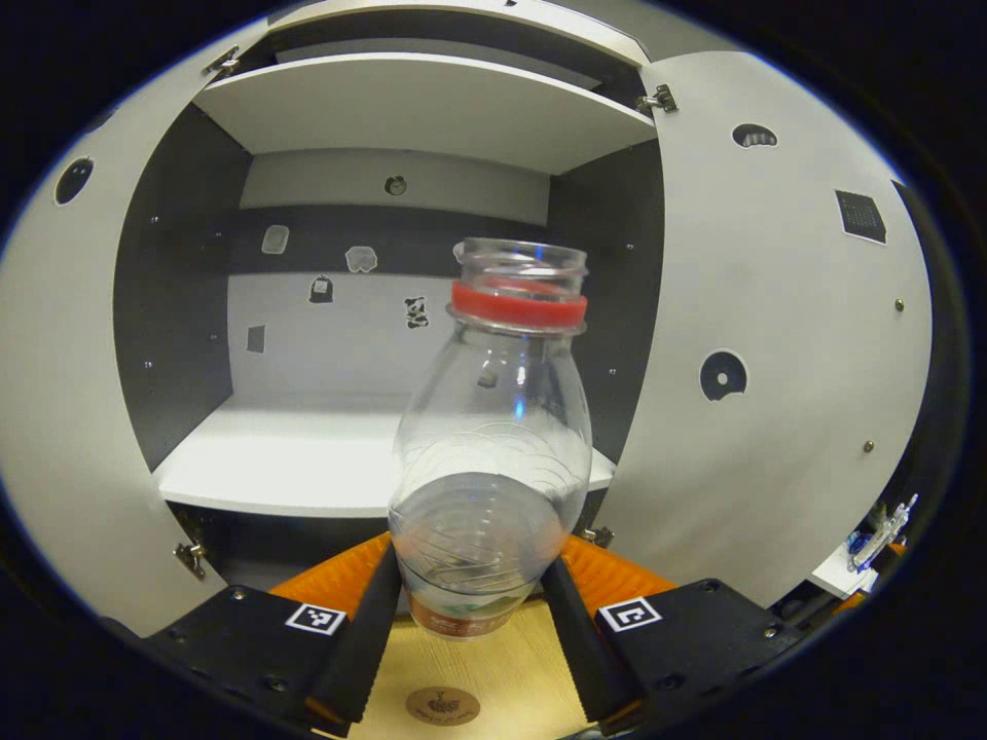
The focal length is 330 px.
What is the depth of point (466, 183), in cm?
43.6
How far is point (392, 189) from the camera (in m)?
0.409
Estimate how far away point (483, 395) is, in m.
0.074
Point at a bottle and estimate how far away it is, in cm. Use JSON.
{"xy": [494, 435], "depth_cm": 7.4}
